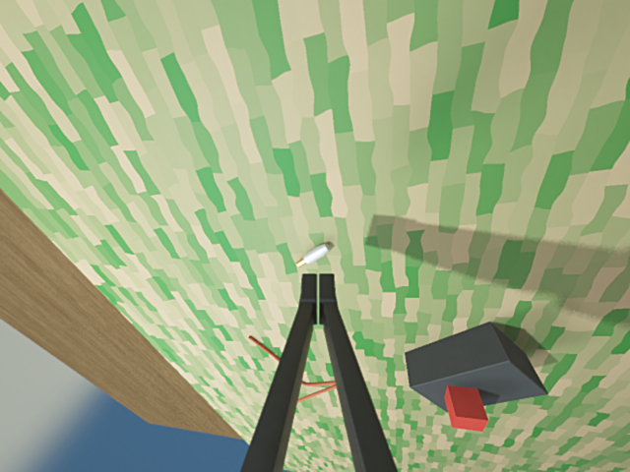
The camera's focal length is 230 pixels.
What distance separates the box at pixel (473,367) from the plug at pixel (313,255)? Give it in m. Return JSON. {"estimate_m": 0.16}
Tell me if the cube at pixel (466,408) is beyond 0.12 m from the camera. Return JSON. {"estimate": true}
Compute the depth of the box at pixel (473,367) in camera coordinates. Give it in m. Return JSON. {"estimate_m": 0.19}
Roughly how far is pixel (576,458) from the cube at pixel (466,408) in the actual scene? Give it in m. Return JSON. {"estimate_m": 0.31}
From where this photo was taken, how far away is the plug at pixel (313,255)? Give it in m. Return JSON. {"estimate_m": 0.18}
